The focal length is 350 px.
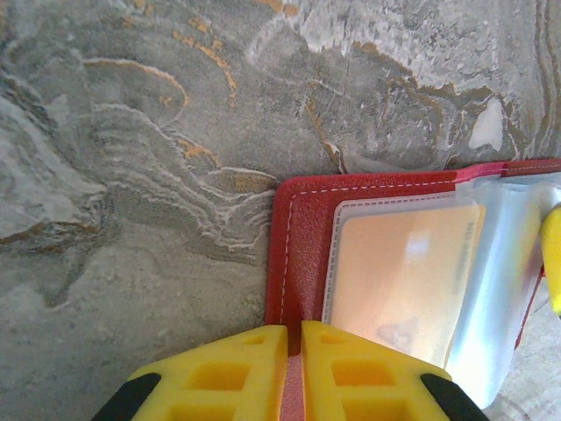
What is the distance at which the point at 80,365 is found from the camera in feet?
0.22

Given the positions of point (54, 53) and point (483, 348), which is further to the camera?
point (483, 348)

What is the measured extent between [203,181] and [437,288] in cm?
8.6

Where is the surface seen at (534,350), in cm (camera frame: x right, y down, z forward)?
(16.5, 9.2, 22.5)

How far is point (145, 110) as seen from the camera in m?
0.06

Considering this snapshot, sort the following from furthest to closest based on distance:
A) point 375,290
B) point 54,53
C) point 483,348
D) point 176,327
point 483,348 → point 375,290 → point 176,327 → point 54,53

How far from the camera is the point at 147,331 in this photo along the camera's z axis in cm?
7.3

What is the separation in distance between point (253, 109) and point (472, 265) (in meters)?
0.10

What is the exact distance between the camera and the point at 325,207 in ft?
0.28

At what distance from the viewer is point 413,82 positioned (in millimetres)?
93

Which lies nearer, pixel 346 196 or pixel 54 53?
pixel 54 53

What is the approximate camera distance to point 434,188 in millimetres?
100

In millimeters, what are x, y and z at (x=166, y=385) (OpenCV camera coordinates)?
(-21, 30, 59)

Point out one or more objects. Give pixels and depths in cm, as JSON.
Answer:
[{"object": "card", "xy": [402, 281], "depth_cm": 10.3}]

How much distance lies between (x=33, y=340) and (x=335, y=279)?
6.6 cm

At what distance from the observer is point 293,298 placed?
8.8cm

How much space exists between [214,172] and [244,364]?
0.04 m

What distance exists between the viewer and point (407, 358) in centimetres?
6.8
